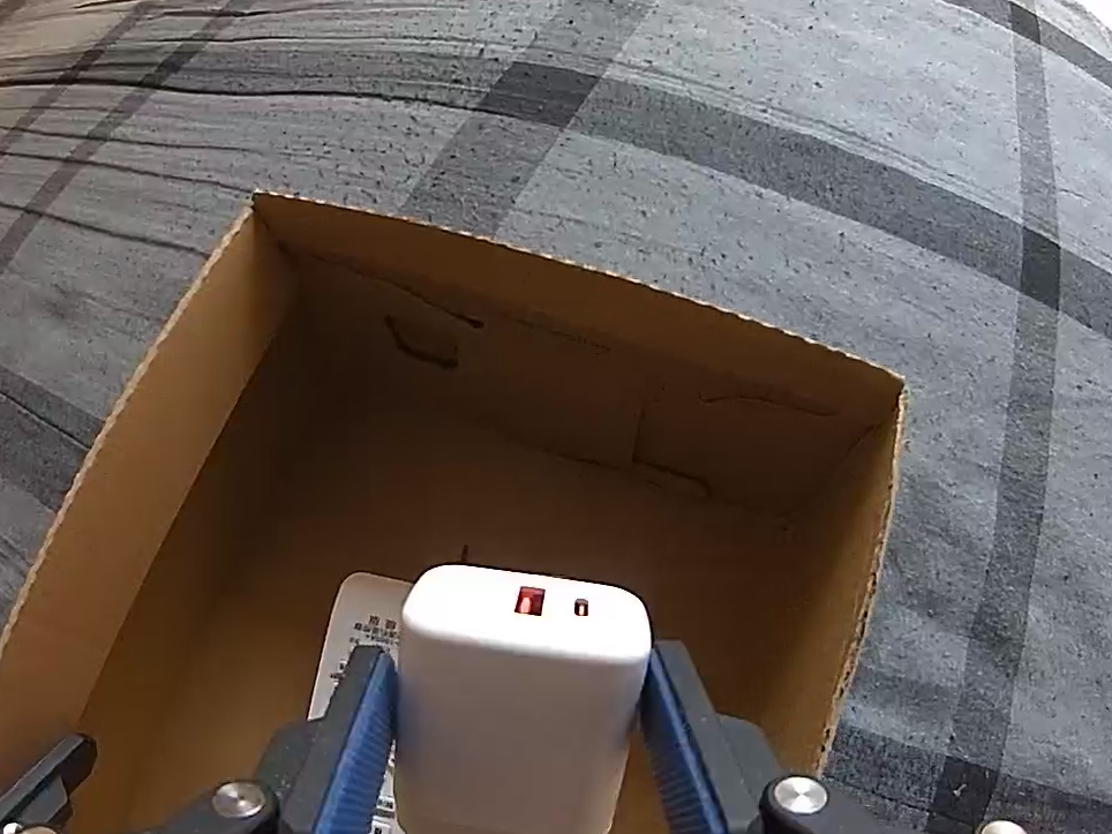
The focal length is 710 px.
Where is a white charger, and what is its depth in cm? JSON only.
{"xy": [517, 670], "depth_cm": 10.6}
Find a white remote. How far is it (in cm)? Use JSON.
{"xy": [369, 603], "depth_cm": 24.8}
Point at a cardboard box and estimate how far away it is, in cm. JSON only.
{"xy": [362, 390], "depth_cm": 30.5}
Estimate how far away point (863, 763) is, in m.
0.235
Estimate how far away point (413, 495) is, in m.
0.288
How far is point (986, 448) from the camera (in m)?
0.276
